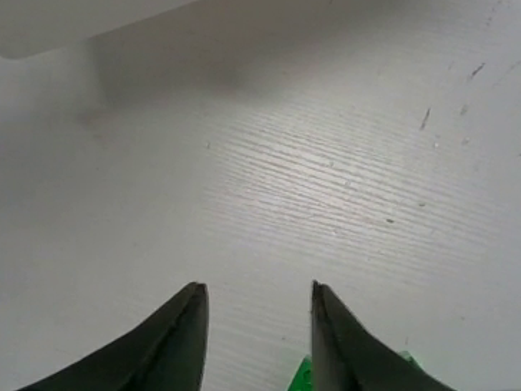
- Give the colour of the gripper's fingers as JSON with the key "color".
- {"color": "black"}
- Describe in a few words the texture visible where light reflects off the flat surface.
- fine, roughly parallel lines
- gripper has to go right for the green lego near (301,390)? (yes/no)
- yes
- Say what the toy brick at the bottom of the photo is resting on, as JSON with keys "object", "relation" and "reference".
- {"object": "toy brick", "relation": "on", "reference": "flat surface"}
